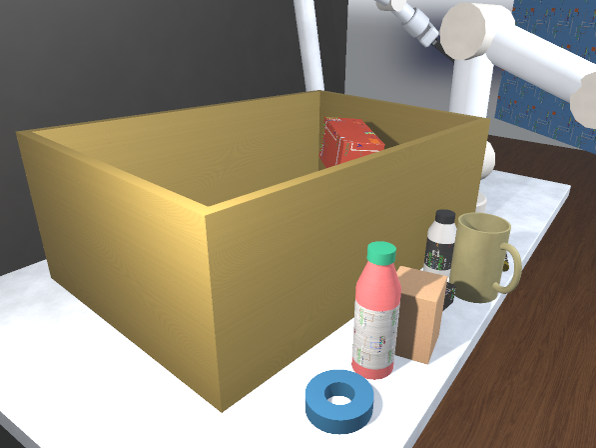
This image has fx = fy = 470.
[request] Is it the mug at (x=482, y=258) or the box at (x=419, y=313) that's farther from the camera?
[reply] mug
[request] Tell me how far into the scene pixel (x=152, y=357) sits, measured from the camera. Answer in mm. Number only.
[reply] 577
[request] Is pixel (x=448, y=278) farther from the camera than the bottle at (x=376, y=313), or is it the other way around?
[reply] pixel (x=448, y=278)
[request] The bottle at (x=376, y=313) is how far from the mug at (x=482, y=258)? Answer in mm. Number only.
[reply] 231
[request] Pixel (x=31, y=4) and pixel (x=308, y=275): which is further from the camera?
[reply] pixel (x=31, y=4)
